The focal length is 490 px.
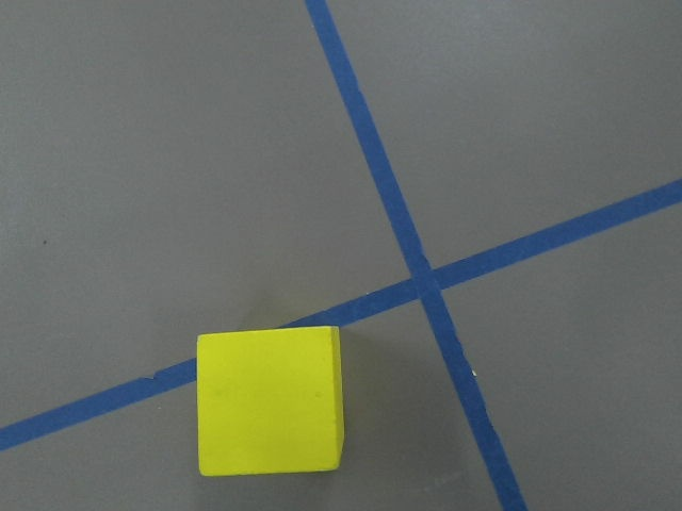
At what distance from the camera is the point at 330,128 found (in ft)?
0.777

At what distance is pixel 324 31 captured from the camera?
0.798 feet

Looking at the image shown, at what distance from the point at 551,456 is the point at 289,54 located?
0.221 meters

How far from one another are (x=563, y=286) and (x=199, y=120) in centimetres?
18.7

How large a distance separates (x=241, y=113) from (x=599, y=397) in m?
0.209

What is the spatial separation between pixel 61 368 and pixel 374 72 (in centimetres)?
20.3

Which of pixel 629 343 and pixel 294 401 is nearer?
pixel 294 401

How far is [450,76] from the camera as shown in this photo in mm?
238

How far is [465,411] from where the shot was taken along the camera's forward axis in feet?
0.711

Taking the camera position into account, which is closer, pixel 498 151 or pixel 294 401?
pixel 294 401

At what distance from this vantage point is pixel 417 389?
0.719 ft

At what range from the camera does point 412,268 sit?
0.226 metres

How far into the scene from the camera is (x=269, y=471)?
0.577 ft

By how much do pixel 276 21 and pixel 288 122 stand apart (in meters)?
0.053

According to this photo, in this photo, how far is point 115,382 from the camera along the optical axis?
0.227 metres

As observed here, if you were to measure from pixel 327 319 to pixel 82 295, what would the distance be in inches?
4.58

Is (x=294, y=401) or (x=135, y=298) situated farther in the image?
(x=135, y=298)

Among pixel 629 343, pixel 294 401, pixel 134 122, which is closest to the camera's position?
pixel 294 401

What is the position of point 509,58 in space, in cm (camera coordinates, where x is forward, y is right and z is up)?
(23.7, 8.1, 9.6)

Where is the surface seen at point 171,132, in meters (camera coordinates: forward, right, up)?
(0.240, -0.083, 0.061)

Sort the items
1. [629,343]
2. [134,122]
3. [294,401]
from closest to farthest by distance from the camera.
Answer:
[294,401] → [629,343] → [134,122]

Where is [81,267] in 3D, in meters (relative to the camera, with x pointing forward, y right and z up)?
(0.234, -0.123, -0.005)

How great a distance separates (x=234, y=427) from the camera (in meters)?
0.178
